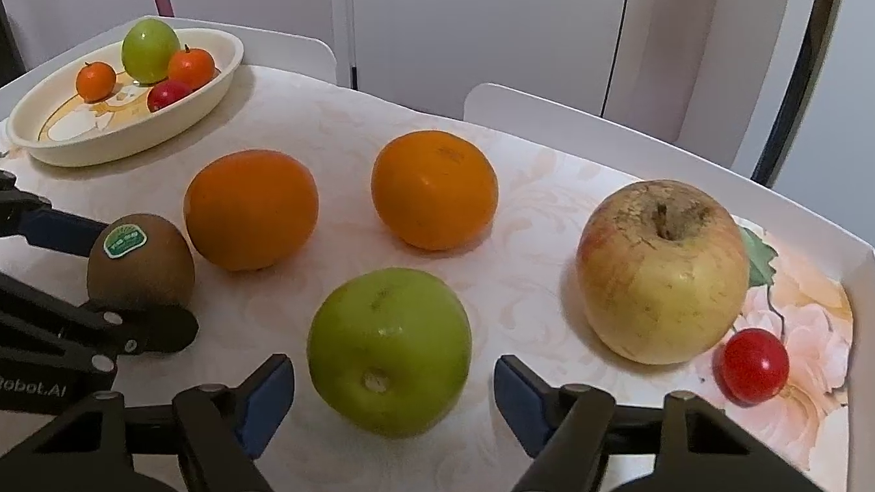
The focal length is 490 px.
Is the apple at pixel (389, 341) narrower than 2 centimeters or not? Return a boolean. false
Toward the plate at pixel (53, 124): must the apple shift left or right in the frame? left
Horizontal direction for moving the apple to the red fruit at pixel (169, 91)? (left/right) left
If the robot picked up the red fruit at pixel (169, 91) and carried it over to the red cherry tomato at pixel (754, 359), would it move up or down in the image? down
right or left: where does the red fruit at pixel (169, 91) have to go to get to the red cherry tomato at pixel (754, 359)? right
Which way, closer to the camera or farther from it, must the red fruit at pixel (169, 91) be carried to arrive at the red cherry tomato at pixel (754, 359)? closer
